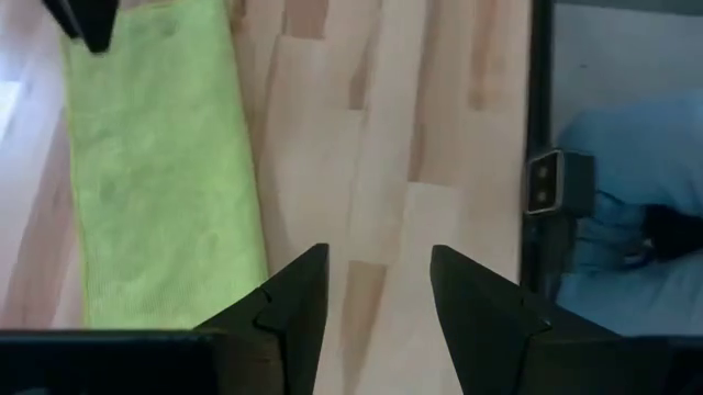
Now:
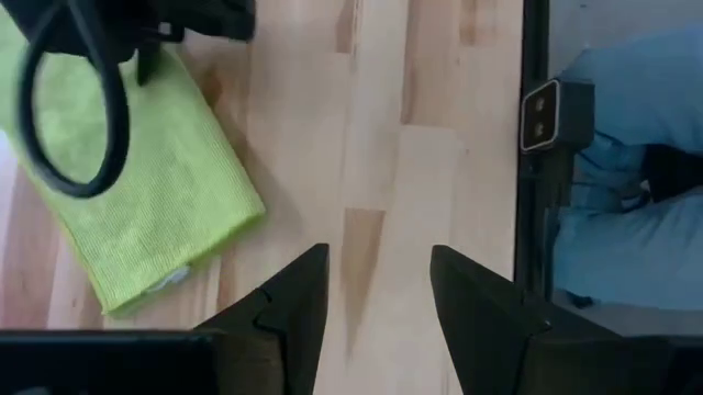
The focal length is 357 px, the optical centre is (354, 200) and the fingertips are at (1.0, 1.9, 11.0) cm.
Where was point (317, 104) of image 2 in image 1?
[327, 157]
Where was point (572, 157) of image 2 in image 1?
[575, 224]
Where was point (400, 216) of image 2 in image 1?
[403, 271]
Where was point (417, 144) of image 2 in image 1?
[423, 202]
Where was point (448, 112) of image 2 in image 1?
[455, 172]
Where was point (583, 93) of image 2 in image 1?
[584, 164]
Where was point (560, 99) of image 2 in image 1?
[562, 168]
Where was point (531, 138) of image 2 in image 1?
[534, 203]
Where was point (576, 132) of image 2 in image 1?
[577, 200]
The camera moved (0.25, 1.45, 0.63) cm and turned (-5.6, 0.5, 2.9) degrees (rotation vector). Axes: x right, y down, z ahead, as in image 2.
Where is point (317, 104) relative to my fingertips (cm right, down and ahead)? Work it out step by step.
Match in image 1: (327, 157)
Lens distortion: small
Without the rotation = (327, 157) rotated by (5.6, -0.5, -2.9) degrees = (320, 123)
Parallax in y = 123 - 104 = 19 px
Pixels from centre = 123 - 200 = -77 px
Depth = (focal length * move down - pixels from centre * move ahead) / parallax = (357 * 1.45 - (-77) * 0.63) / 19 = (517.65 - (-48.51)) / 19 = 566.16 / 19 = 29.8 cm
Right of the camera = (x - centre x) * depth / focal length = (317 - 354) * 29.8 / 357 = -3.1 cm
Down from the camera = (y - centre y) * depth / focal length = (104 - 200) * 29.8 / 357 = -8.0 cm
Offset = (right, down, depth) - fingertips = (-3.1, -8.0, 29.8) - (1.0, 1.9, 11.0) = (-4.1, -9.9, 18.8) cm
Between the fingers? no
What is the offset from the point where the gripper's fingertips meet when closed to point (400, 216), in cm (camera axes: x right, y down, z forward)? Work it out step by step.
Match in image 1: (403, 271)
Lens distortion: small
Without the rotation = (403, 271) rotated by (5.6, -0.5, -2.9) degrees = (402, 233)
Parallax in y = 233 - 216 = 17 px
Pixels from centre = 233 - 200 = 33 px
Depth = (focal length * move down - pixels from centre * move ahead) / parallax = (357 * 1.45 - 33 * 0.63) / 17 = (517.65 - 20.79) / 17 = 496.86 / 17 = 29.2 cm
Right of the camera = (x - centre x) * depth / focal length = (400 - 354) * 29.2 / 357 = 3.8 cm
Down from the camera = (y - centre y) * depth / focal length = (216 - 200) * 29.2 / 357 = 1.3 cm
Offset = (right, down, depth) - fingertips = (3.8, 1.3, 29.2) - (1.0, 1.9, 11.0) = (2.8, -0.6, 18.2) cm
Between the fingers? no
